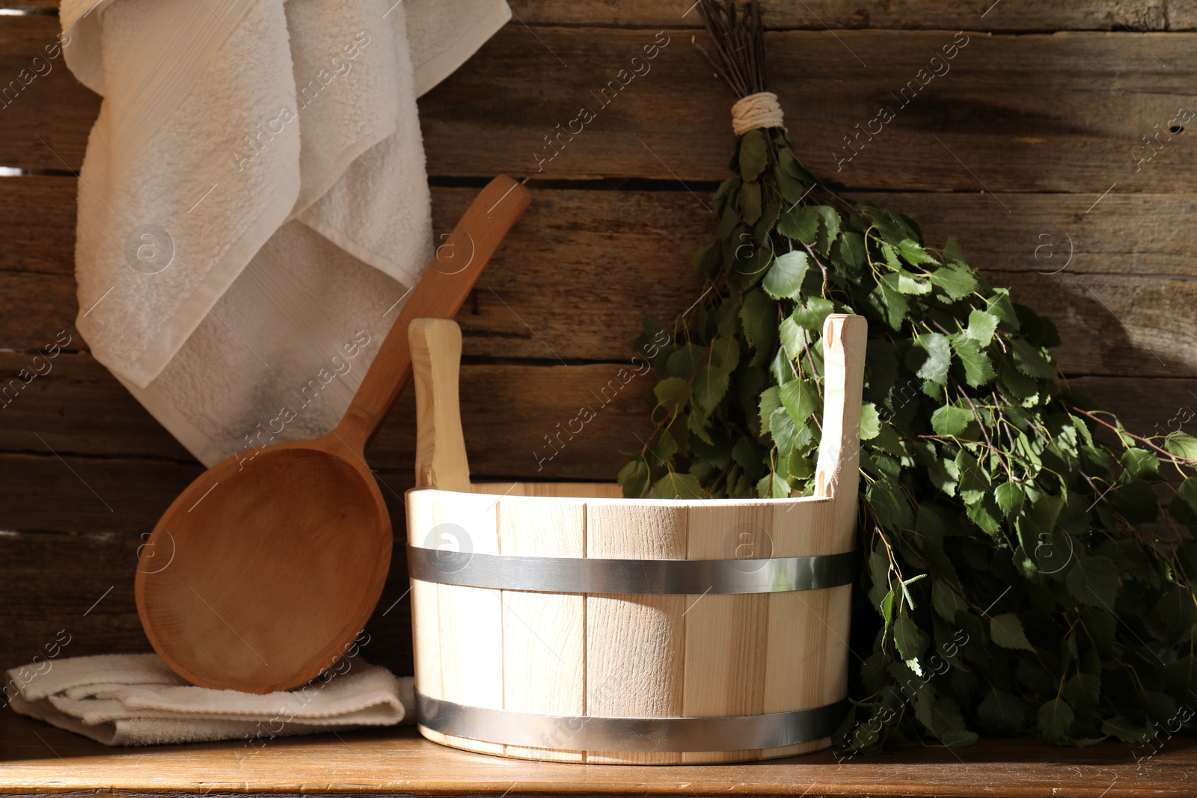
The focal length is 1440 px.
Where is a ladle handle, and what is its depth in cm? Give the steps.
Location: (435, 301)
Edge pixels: (344, 440), (514, 179)
Apparent size = sqrt((514 - 344)^2 + (440 - 179)^2) = 311 px
True size: about 22.1 cm
Depth = focal length * true size / apparent size = 1440 * 22.1 / 311 = 102.3 cm
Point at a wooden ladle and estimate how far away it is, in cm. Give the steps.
Location: (297, 517)
Edge pixels: (189, 678), (516, 183)
Apparent size = sqrt((516 - 189)^2 + (678 - 183)^2) = 593 px
True size: about 41.5 cm
Depth = focal length * true size / apparent size = 1440 * 41.5 / 593 = 100.8 cm
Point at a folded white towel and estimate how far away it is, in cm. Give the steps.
Location: (197, 708)
Edge pixels: (4, 690), (410, 705)
Apparent size = sqrt((410 - 4)^2 + (705 - 690)^2) = 406 px
True size: about 26.3 cm
Depth = focal length * true size / apparent size = 1440 * 26.3 / 406 = 93.3 cm
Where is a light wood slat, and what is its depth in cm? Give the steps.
Location: (544, 621)
Edge pixels: (542, 499), (548, 757)
Apparent size = sqrt((548 - 542)^2 + (757 - 499)^2) = 258 px
True size: about 15.0 cm
Depth = focal length * true size / apparent size = 1440 * 15.0 / 258 = 83.7 cm
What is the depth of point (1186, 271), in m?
1.100
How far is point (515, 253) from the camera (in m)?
1.105
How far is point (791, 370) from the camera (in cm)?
95.2
